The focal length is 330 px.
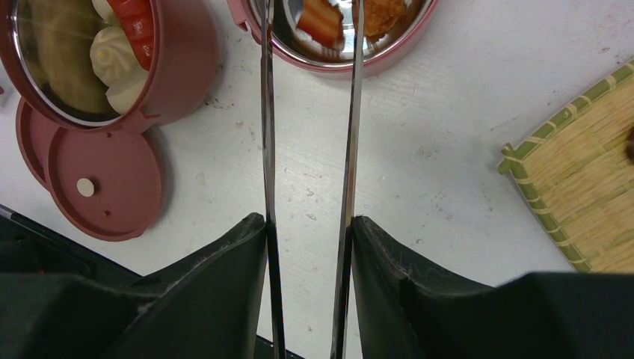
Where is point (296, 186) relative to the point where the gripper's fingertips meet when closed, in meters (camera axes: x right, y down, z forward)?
(-0.015, -0.011, 0.165)

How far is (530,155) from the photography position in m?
0.244

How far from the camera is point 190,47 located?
24.6 cm

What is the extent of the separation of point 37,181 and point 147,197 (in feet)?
0.558

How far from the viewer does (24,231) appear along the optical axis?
406 mm

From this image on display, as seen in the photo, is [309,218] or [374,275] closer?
[374,275]

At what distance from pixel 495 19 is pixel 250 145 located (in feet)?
0.763

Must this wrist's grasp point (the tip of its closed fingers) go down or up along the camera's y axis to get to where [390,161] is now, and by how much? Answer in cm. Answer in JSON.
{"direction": "up", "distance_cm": 3.4}

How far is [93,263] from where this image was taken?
39.4 cm

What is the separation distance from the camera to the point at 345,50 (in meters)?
0.269

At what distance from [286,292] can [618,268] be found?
28.8 cm

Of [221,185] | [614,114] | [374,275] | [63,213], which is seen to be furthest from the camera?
[63,213]

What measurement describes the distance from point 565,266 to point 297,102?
271mm

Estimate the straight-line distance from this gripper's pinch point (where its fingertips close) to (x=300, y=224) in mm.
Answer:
174

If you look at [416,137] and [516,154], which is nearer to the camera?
[516,154]

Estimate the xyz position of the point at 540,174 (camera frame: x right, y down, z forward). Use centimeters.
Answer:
(17.6, -0.3, 24.9)

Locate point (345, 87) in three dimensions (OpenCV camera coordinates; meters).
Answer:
(0.027, -0.081, 0.285)

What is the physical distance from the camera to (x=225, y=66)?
0.307 metres

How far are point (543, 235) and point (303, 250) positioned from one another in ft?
0.698

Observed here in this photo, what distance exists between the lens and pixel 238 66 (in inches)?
11.97

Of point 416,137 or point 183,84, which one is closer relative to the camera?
point 183,84

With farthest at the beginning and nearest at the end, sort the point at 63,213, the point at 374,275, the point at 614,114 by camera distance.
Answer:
the point at 63,213
the point at 614,114
the point at 374,275

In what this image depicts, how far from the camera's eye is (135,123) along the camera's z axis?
0.235 m

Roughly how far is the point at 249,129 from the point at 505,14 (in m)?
0.233

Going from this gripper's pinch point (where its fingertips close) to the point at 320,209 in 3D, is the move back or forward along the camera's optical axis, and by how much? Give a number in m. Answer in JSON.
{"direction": "forward", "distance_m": 0.164}

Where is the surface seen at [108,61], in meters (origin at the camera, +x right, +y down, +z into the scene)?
(-0.185, -0.105, 0.288)

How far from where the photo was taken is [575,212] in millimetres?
255
